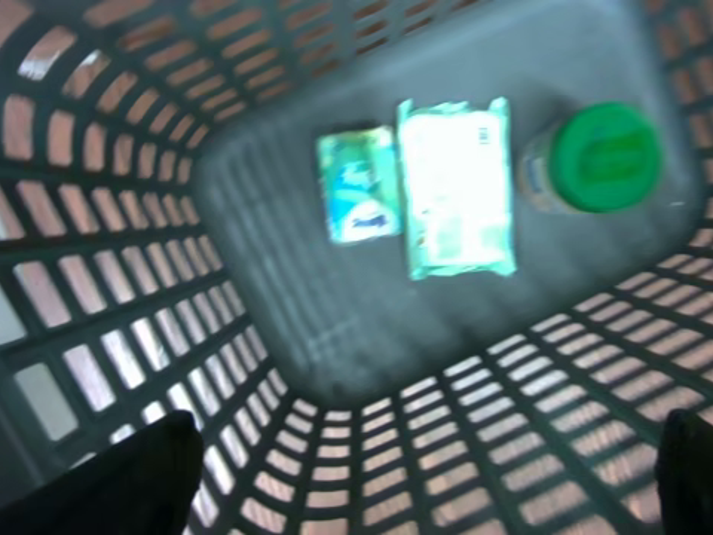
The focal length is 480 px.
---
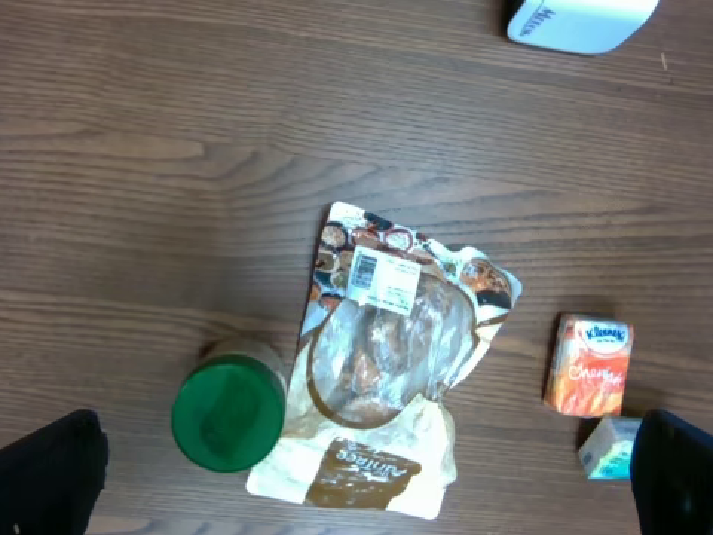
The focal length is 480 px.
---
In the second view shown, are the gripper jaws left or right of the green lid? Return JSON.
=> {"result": "right"}
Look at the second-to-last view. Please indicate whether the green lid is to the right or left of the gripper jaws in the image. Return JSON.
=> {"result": "right"}
